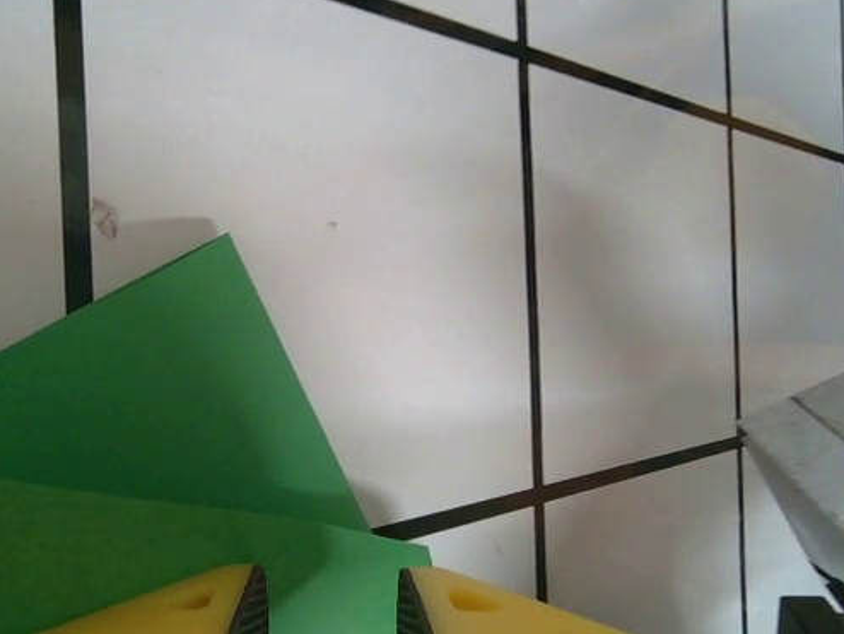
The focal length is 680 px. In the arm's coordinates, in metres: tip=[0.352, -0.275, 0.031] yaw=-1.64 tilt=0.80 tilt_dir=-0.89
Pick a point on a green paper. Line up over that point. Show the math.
Green paper: pixel (161, 393)
Spot straight below the gripper: (269, 570)
Offset right in the picture ≈ -0.017 m
Offset up in the picture ≈ 0.028 m
Picture right, in the arm's axes = (cos(yaw), sin(yaw)) = (cos(-1.64), sin(-1.64)) = (-0.069, -0.998)
Picture up, in the arm's axes = (-sin(yaw), cos(yaw)) = (0.998, -0.069)
Move = offset right × picture right + offset up × picture up = -0.017 × (-0.069, -0.998) + 0.028 × (0.998, -0.069) = (0.029, 0.015) m
Goal = tip + move = (0.352, -0.275) + (0.029, 0.015) = (0.381, -0.260) m
Distance to move = √(0.029² + 0.015²) = 0.033 m
Lined up before moving (within 0.02 m)? 0.033 ≥ 0.02, so no
